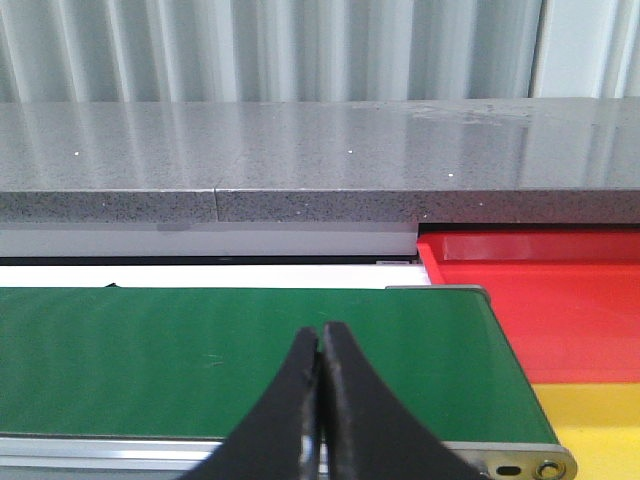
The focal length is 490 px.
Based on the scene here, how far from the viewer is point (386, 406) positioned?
78 millimetres

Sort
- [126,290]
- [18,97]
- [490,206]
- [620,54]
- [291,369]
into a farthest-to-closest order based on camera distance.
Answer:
[18,97] > [620,54] > [490,206] > [126,290] > [291,369]

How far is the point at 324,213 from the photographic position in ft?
1.739

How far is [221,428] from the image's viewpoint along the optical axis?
253 mm

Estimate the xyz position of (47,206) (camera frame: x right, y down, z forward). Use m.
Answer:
(-0.305, -0.026, 0.547)

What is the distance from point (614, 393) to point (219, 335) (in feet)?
0.867

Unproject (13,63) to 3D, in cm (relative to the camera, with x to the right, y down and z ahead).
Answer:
(-64.5, -34.6, 102.7)

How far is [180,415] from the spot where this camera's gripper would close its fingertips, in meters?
0.178

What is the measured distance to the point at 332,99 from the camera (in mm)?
1001

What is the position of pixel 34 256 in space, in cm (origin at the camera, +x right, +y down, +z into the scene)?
(-34.4, 3.2, 59.0)

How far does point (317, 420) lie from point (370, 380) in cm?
1.1

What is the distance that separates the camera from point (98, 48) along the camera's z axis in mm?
1005

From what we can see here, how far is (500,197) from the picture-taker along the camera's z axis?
0.510 meters

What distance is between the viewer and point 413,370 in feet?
0.962

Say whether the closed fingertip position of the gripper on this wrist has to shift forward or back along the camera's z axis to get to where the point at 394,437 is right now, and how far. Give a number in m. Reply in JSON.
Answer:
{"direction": "back", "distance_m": 0.048}

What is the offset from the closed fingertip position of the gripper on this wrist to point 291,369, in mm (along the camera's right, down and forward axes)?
(-7, -6, -26)

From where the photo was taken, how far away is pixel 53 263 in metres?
0.588

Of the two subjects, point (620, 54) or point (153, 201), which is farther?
point (620, 54)

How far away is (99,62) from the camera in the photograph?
1.014 metres

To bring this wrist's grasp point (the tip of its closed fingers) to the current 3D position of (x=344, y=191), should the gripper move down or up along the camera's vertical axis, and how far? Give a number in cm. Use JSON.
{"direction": "up", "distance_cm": 7.3}

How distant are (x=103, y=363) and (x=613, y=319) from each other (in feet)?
1.375

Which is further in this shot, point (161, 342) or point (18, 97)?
point (18, 97)

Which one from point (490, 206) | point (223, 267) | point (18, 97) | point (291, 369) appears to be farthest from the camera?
point (18, 97)

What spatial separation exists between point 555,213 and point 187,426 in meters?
0.421

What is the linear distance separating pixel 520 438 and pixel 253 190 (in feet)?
1.182

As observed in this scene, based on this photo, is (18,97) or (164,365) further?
(18,97)

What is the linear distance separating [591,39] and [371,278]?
0.719 metres
